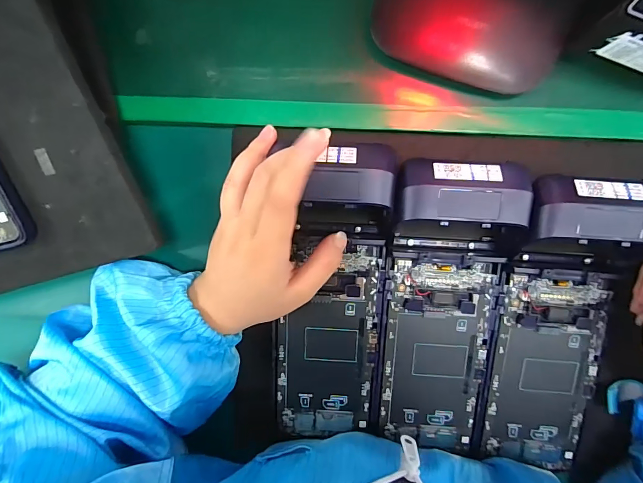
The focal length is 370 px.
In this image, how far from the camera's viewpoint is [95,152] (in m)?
0.215

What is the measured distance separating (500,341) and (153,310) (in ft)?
0.801

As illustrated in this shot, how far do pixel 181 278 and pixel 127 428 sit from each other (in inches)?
4.30

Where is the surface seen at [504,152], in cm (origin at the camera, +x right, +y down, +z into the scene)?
(13.0, -6.1, 26.4)

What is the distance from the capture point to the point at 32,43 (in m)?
0.203

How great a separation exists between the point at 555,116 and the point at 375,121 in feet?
0.393

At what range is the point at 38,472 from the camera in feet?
0.641

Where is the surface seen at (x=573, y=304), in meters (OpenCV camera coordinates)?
(0.181, 0.046, 0.257)

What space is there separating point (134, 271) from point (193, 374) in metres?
0.085

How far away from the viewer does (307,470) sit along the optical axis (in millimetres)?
230

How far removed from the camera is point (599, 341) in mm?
258

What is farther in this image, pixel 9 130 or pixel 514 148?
pixel 514 148

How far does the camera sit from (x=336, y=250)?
233 mm

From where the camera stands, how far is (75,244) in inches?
9.36

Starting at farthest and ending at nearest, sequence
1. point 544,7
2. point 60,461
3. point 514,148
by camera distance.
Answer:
point 514,148 > point 544,7 > point 60,461

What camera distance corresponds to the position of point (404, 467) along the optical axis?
209 mm

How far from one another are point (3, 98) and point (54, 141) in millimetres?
33

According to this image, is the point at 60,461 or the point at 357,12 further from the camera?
the point at 357,12

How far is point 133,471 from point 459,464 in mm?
213

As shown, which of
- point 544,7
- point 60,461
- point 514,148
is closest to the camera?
point 60,461

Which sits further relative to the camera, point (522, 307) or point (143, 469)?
point (522, 307)

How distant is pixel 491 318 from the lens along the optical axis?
262mm

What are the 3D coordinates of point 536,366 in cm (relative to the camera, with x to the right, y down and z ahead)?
(16.0, 9.3, 26.4)
